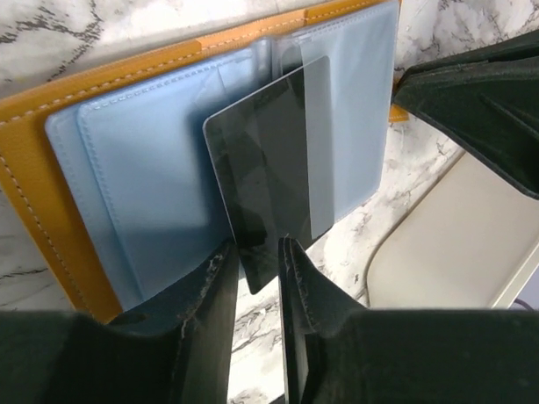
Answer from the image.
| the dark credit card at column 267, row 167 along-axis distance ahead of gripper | 1.0 cm. |
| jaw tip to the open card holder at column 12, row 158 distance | 8.8 cm. |
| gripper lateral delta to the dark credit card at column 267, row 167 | 0.3 cm right. |
